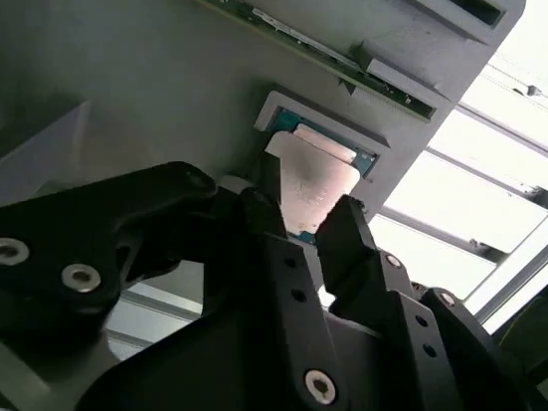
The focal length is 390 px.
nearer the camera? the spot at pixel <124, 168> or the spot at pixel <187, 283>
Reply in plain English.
The nearer one is the spot at pixel <124, 168>.
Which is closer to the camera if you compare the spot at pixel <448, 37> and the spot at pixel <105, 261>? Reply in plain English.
Should be the spot at pixel <105, 261>.
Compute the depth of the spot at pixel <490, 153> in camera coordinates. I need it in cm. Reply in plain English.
Roughly 18.7 centimeters.
